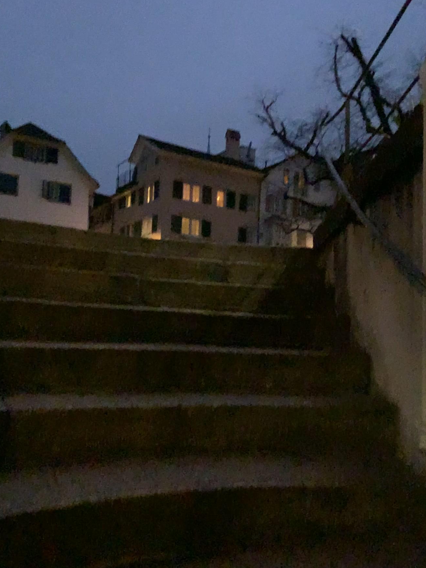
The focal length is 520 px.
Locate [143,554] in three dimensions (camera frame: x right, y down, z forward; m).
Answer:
(-0.18, 0.70, 1.34)

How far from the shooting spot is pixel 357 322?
239cm

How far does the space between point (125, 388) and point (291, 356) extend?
797mm

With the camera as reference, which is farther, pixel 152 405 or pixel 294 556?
pixel 152 405

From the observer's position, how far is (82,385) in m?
1.91

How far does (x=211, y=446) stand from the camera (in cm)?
179

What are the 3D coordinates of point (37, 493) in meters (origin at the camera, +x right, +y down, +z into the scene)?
(-0.47, 0.56, 1.39)

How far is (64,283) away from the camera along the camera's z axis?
2.60 m

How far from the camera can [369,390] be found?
2086 millimetres

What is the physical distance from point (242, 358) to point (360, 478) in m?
0.75

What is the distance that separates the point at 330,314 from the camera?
272 centimetres

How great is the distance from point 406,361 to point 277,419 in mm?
498

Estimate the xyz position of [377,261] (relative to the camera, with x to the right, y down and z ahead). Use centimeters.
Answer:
(66, -9, 208)

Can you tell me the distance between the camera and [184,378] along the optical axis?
2.11 m

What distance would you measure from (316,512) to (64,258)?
1.89 m

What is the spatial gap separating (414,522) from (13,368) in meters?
1.41

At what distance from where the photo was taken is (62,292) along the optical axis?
2.52 metres

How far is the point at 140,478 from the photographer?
1560 mm

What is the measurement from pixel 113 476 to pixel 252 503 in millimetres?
423
